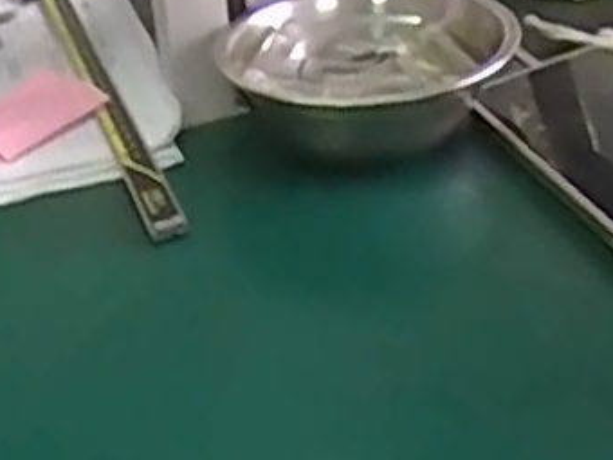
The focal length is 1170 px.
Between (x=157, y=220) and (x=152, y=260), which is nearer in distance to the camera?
(x=157, y=220)

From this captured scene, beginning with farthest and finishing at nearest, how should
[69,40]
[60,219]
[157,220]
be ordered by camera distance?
1. [69,40]
2. [60,219]
3. [157,220]

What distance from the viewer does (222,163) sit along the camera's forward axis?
0.54 metres

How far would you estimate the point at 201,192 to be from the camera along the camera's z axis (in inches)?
20.99

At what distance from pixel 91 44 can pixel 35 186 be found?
138mm

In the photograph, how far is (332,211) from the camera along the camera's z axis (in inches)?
20.67

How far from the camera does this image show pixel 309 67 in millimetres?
531

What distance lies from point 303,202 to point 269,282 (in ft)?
0.13

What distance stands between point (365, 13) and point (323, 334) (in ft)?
0.48

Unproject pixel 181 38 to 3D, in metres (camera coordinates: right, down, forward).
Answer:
(-0.057, -0.087, 0.529)

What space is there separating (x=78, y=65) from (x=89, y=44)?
0.111 ft

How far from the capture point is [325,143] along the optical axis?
503 millimetres

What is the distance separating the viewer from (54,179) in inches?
20.54

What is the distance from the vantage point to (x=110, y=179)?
0.52 meters

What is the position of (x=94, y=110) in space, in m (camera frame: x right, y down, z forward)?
(-0.102, -0.057, 0.558)

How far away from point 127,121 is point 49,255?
74 mm

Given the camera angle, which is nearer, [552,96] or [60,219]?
[60,219]

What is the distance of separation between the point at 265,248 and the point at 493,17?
0.461 feet

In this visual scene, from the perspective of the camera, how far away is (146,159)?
20.44 inches

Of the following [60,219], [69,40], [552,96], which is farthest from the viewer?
[552,96]

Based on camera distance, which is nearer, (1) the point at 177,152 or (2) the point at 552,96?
(1) the point at 177,152

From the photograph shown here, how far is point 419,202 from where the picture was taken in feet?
1.69

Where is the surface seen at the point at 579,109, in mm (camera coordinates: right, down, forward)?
(227, -101, 1000)
